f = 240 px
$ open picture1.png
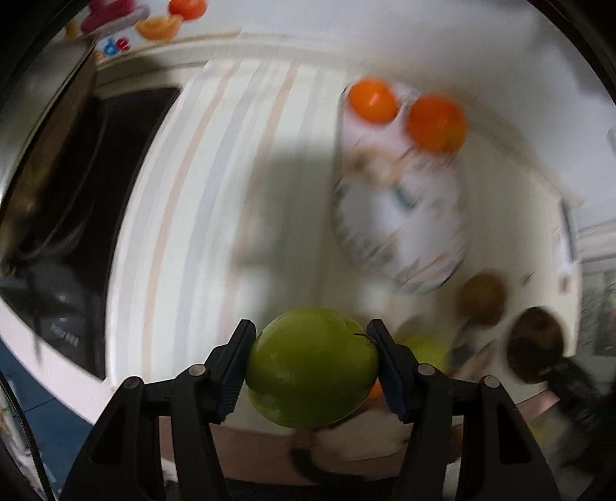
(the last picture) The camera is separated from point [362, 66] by 24.8 centimeters.
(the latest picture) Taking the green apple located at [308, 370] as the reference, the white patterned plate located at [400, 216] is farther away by 16.1 centimeters.
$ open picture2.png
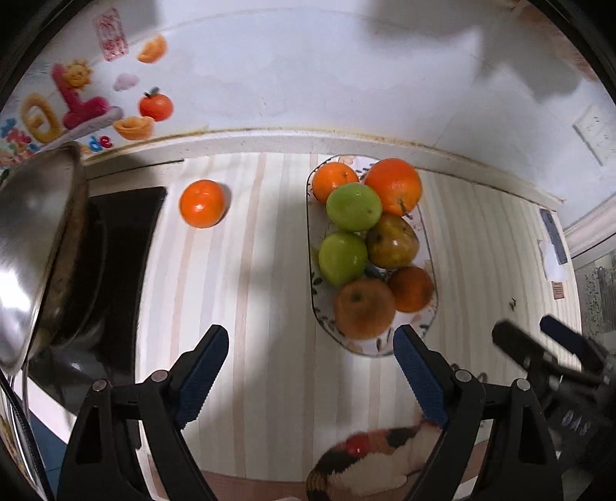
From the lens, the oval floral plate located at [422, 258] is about 28.1 centimeters away.
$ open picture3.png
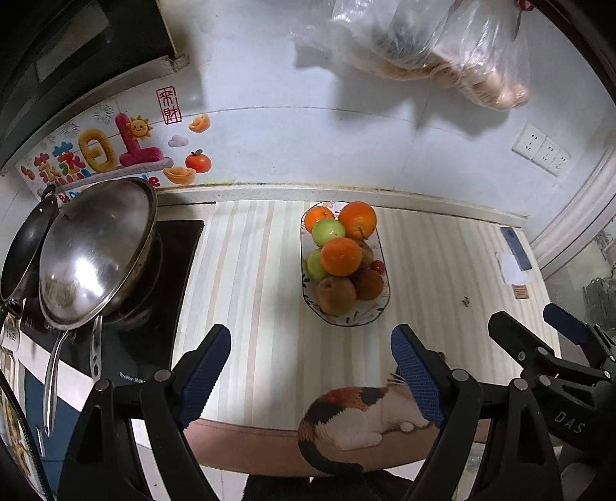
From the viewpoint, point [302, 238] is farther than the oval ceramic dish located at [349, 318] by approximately 6.9 centimeters.
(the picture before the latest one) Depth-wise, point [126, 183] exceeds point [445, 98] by 8.5 centimeters.
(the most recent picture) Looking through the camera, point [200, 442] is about 27.1 centimeters away.
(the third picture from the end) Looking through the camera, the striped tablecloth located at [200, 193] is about 22.0 centimeters away.
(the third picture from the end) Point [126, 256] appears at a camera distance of 20.0 centimeters.
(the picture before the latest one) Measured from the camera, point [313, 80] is 23.2 centimeters away.
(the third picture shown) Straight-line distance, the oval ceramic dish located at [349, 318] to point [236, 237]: 27.8 centimeters.
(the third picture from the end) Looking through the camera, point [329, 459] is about 20.0 centimeters away.
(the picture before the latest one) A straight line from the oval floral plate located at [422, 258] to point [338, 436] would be 24.6 centimeters long.
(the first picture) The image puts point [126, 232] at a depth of 20.3 centimeters.
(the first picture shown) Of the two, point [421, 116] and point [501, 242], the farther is point [501, 242].
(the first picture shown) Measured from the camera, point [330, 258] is 22.9 centimeters away.
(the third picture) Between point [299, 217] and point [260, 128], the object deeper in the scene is point [299, 217].
